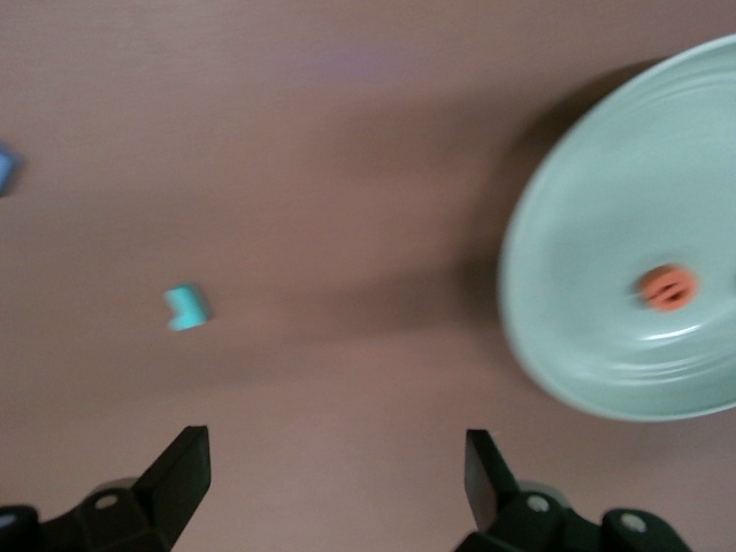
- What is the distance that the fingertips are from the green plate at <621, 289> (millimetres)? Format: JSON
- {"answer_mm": 176}
